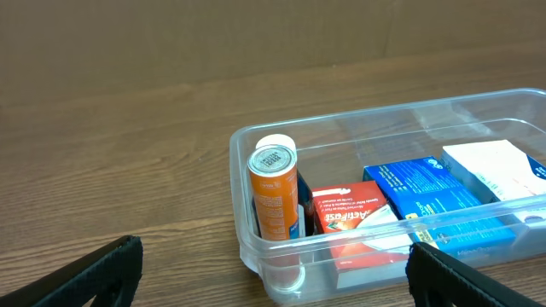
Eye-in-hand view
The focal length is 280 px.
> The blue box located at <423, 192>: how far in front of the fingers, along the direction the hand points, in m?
0.151 m from the fingertips.
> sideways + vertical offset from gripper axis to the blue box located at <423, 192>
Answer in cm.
Go 14.3 cm right and 7.6 cm down.
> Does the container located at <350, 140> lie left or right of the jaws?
The answer is right.
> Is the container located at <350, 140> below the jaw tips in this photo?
No.
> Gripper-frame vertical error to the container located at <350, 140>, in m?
You'd move 0.039 m down.
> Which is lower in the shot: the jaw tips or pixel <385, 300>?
Pixel <385, 300> is lower in the shot.
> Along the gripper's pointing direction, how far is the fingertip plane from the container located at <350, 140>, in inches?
Around 7.4 in to go.
